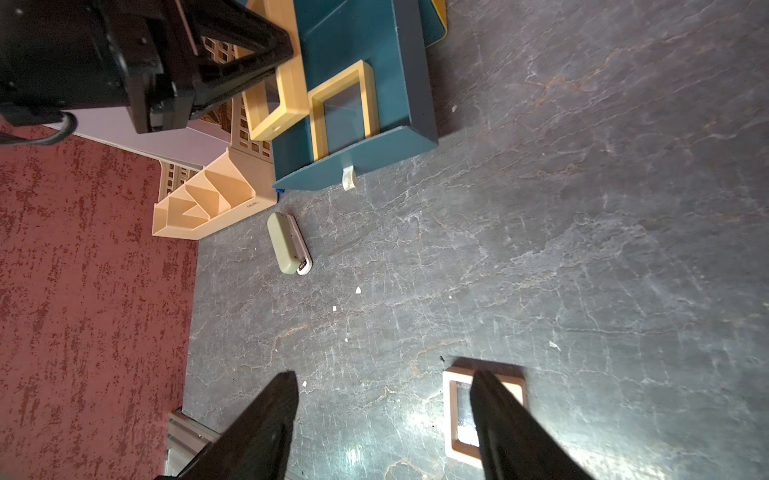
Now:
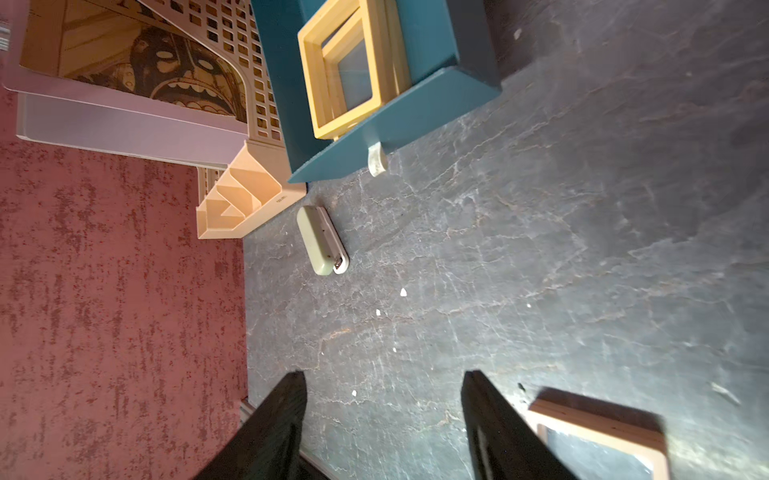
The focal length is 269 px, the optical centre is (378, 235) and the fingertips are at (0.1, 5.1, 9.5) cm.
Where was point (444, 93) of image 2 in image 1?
[402, 140]
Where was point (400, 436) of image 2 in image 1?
[344, 416]
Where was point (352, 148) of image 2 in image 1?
[330, 167]
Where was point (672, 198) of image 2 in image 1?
[533, 226]
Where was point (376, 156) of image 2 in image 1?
[349, 175]
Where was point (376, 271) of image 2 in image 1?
[336, 272]
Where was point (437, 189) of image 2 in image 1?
[392, 209]
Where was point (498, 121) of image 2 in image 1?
[438, 164]
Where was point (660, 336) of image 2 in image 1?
[525, 314]
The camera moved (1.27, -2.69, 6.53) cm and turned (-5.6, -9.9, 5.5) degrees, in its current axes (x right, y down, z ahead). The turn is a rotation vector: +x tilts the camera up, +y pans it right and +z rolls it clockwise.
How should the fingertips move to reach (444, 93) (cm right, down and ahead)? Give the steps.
Same point in image 1: (402, 140)
Lens distortion: small
With the camera's turn undone = (402, 140) rotated by (5.6, 9.9, -5.5) degrees = (441, 102)
Shift in y = 102 - 93 = 9 px, too small to triangulate
Depth: about 15.2 cm
Right of the camera: about 3.7 cm
Down from the camera: about -7.5 cm
Offset = (right, down, depth) - fingertips = (3.7, -7.5, 15.2) - (0.1, 5.1, 9.5) = (3.6, -12.6, 5.7) cm
Would the fingertips close on that exact spot? no
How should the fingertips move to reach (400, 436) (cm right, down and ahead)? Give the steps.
Same point in image 1: (344, 416)
Lens distortion: small
With the camera's turn undone = (344, 416) rotated by (5.6, 9.9, -5.5) degrees = (406, 380)
Shift in y = 380 - 436 = -56 px
Pixels from centre = 380 - 235 = 145 px
Depth = (focal length * move down - pixels from centre * move ahead) / shift = (269 * (-2.69) - 145 * 6.53) / (-56) = (-723.61 - 946.85) / (-56) = -1670.46 / (-56) = 29.8 cm
Right of the camera: about 2.4 cm
Down from the camera: about 20.8 cm
Offset = (right, down, depth) - fingertips = (2.4, 20.8, 29.8) - (0.1, 5.1, 9.5) = (2.3, 15.7, 20.3) cm
Would the fingertips close on that exact spot? no
